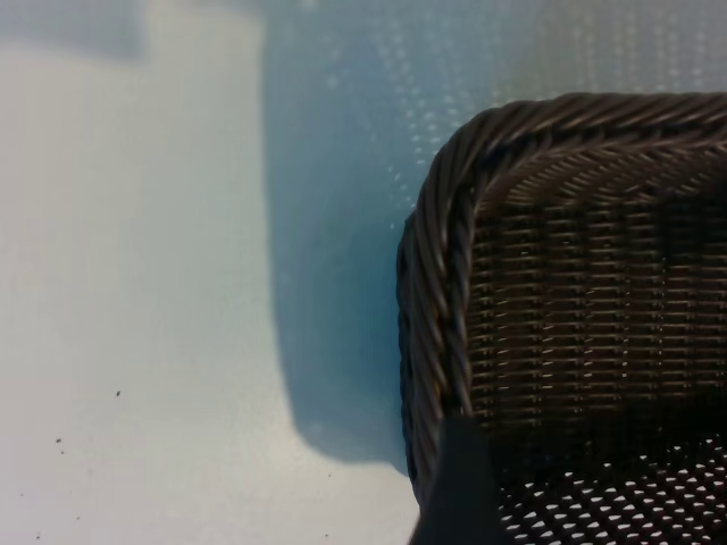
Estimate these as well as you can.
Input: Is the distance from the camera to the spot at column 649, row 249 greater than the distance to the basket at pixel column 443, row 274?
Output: yes
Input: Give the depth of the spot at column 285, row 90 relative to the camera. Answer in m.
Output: 0.215 meters
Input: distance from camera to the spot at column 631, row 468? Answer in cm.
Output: 27.7 centimeters
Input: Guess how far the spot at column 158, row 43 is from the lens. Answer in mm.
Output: 199 millimeters
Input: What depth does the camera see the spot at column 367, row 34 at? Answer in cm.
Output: 22.0 centimeters
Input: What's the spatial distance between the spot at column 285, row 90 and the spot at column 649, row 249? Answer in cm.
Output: 17.1 centimeters
